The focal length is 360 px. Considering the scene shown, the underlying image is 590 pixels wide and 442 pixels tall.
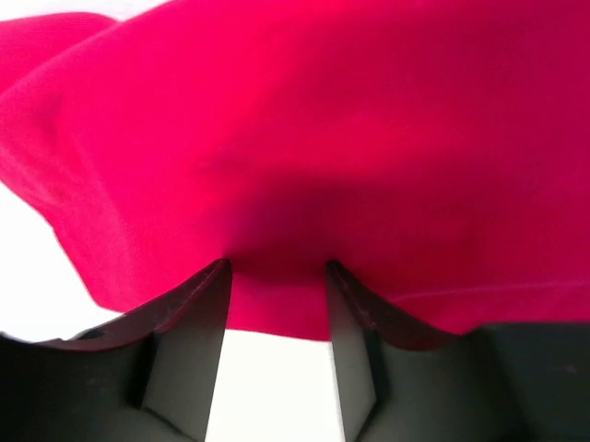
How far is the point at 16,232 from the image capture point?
226 mm

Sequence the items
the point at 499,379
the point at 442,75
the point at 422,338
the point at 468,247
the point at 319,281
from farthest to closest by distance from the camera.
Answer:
the point at 319,281 → the point at 468,247 → the point at 442,75 → the point at 422,338 → the point at 499,379

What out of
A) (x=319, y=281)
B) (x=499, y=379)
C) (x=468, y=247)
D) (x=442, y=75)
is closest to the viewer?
(x=499, y=379)

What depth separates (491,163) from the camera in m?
0.117

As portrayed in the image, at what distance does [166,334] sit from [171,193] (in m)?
0.085

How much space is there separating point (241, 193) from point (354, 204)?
0.043m

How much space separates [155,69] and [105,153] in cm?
4.2

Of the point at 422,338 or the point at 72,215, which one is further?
the point at 72,215

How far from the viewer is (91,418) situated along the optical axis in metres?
0.052

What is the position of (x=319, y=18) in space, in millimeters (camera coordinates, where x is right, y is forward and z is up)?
(8, 107, 62)

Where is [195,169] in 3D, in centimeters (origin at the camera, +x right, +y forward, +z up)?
(-3.7, 13.9, 2.2)

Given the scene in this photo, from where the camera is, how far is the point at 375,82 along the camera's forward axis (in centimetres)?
11.3

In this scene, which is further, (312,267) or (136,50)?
(312,267)

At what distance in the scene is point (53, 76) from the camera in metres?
0.136

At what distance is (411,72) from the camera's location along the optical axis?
0.361 feet

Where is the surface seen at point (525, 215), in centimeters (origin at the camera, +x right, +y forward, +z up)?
(8.0, 12.2, 0.4)

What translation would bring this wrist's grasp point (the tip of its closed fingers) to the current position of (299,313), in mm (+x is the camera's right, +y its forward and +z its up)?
(9, 19, -24)

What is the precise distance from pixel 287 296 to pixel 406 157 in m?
0.080

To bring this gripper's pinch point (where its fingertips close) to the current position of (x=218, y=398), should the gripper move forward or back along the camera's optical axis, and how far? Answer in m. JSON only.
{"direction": "forward", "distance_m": 0.092}

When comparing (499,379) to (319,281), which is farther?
(319,281)

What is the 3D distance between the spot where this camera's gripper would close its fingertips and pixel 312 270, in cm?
1.4

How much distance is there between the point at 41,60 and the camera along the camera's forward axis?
0.141m

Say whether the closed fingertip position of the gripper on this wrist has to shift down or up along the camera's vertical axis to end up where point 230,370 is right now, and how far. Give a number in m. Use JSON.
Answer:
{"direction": "down", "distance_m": 0.073}

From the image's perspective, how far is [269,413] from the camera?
0.766ft

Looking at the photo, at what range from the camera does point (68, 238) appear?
0.594 ft

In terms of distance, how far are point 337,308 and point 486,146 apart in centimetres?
7.1

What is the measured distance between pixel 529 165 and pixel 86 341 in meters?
0.131
